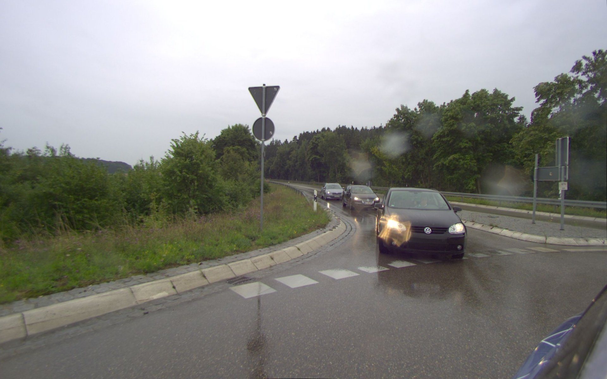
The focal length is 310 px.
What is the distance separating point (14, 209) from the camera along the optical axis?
380 inches

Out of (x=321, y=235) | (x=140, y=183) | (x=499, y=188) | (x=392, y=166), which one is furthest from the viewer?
(x=392, y=166)

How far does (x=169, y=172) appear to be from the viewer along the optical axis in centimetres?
1550

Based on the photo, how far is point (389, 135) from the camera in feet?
150

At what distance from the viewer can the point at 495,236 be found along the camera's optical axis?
9433 mm

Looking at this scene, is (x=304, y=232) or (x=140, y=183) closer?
(x=304, y=232)

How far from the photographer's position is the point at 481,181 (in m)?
35.3

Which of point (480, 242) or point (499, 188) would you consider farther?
point (499, 188)

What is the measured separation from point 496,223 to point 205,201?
45.7 ft

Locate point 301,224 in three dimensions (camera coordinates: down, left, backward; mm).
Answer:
(1092, -63, -9217)

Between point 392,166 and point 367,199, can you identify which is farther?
point 392,166

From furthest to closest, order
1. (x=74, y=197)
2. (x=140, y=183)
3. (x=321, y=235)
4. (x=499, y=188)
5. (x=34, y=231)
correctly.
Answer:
(x=499, y=188) > (x=140, y=183) > (x=74, y=197) > (x=34, y=231) > (x=321, y=235)

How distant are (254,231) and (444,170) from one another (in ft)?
134

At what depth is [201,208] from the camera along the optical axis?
64.3 ft

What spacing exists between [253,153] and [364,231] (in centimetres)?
7168

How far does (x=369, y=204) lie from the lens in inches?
726

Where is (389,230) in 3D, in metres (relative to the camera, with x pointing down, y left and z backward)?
(0.89, -1.89, -6.57)

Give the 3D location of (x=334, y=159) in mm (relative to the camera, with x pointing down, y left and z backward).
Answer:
(-6067, -8104, -73874)

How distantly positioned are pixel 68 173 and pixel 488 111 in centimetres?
3688

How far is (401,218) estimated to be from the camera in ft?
21.6

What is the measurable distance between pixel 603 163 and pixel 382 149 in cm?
2759

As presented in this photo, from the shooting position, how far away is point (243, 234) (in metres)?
6.58

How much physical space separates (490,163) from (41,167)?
4554 centimetres
